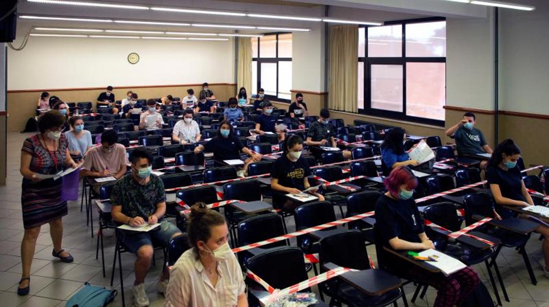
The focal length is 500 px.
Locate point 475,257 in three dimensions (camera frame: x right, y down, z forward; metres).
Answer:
(1.81, 0.94, 4.51)

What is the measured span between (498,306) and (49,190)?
4.36 meters

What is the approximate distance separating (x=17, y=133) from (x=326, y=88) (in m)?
10.2

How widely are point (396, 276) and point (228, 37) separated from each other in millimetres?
17463

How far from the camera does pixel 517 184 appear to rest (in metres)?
5.52

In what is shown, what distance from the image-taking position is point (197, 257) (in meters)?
2.76

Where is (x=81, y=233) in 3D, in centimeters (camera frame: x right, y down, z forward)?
(-248, 103, 643)

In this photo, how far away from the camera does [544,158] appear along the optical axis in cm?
934

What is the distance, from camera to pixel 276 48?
1812 centimetres

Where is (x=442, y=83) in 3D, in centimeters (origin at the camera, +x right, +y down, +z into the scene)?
(386, -161, 1154)

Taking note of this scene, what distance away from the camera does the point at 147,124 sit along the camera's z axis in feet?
37.3

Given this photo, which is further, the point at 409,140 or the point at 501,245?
the point at 409,140

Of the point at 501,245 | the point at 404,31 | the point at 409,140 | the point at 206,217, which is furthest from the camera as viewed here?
the point at 404,31

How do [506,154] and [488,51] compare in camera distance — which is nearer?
[506,154]

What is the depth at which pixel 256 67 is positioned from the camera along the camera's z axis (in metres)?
19.6

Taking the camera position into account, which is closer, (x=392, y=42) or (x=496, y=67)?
(x=496, y=67)

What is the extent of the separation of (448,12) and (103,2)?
646 cm

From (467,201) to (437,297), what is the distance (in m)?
1.69

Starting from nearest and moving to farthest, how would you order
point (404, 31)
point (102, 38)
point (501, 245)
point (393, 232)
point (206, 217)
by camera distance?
point (206, 217) < point (393, 232) < point (501, 245) < point (404, 31) < point (102, 38)

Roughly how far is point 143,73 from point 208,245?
58.2 ft

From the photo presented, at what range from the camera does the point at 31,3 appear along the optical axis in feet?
38.7

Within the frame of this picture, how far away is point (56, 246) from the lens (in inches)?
215

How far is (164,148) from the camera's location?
8531 mm
